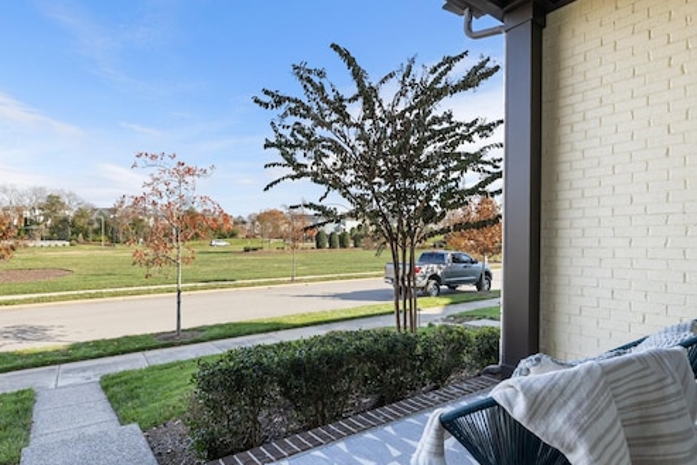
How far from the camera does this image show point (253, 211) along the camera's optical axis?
14.9m

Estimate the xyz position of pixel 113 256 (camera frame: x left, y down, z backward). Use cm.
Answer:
(883, 90, -1481)

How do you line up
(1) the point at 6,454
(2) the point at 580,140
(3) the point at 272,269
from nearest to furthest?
(1) the point at 6,454 → (2) the point at 580,140 → (3) the point at 272,269

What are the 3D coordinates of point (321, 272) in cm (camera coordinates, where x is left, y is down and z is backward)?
(111, 159, -1631)

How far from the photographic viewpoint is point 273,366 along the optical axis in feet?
7.81

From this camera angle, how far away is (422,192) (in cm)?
410

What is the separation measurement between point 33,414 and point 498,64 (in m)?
5.13

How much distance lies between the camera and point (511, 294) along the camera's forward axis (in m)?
3.35

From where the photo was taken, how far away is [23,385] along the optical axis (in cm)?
386

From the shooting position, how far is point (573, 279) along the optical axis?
10.3 ft

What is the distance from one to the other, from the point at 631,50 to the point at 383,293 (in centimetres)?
907

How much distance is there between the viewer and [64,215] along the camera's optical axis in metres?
13.7

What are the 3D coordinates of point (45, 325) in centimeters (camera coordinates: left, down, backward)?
(516, 159, -660)

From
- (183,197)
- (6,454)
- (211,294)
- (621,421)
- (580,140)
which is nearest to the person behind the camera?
(621,421)

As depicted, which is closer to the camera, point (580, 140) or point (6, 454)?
point (6, 454)

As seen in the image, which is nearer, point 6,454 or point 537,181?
point 6,454

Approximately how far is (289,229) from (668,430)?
12.7 metres

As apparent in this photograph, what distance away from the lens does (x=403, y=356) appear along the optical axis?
2.98 meters

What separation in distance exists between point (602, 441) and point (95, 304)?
32.9ft

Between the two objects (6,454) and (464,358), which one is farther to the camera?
(464,358)

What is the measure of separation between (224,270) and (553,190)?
545 inches

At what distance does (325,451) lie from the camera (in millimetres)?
2112

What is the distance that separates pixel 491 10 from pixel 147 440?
13.4 ft
